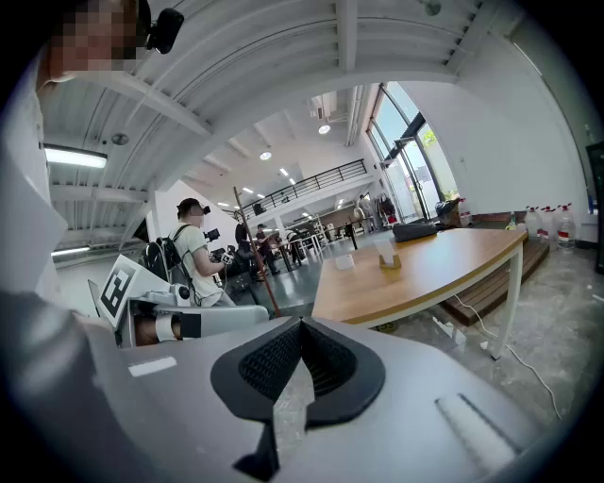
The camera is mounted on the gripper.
- lens-to-railed mezzanine at (317,184) distance (m): 6.41
- the point at (317,214) z distance from camera (m): 6.86
- less depth (the point at (352,174) vs the point at (379,137)): point at (379,137)
- distance camera to the point at (243,182) (m): 6.42
- the point at (286,207) vs the point at (430,276) farther: point at (286,207)
- depth to the point at (427,191) (m): 2.94
